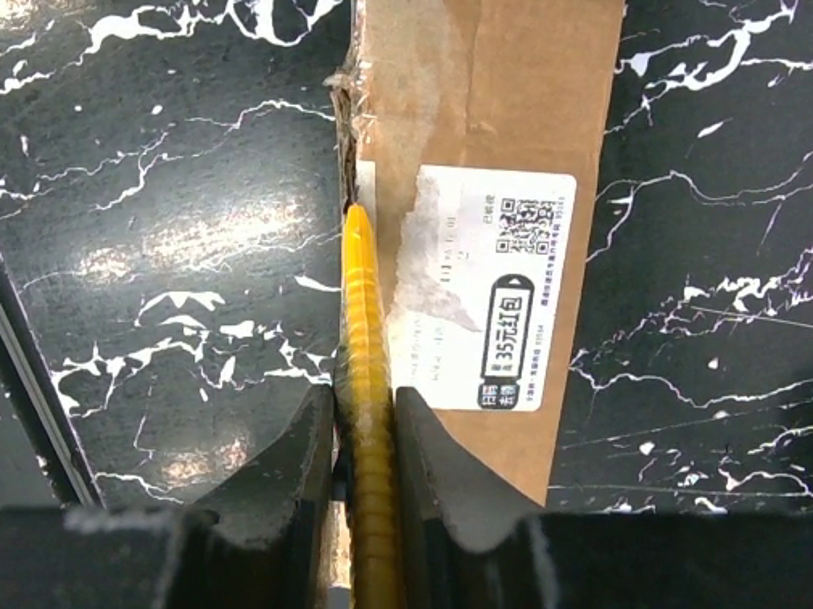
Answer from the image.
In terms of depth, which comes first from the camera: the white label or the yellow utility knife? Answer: yellow utility knife
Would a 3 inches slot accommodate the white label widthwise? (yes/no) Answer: yes
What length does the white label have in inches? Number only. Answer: 3.0
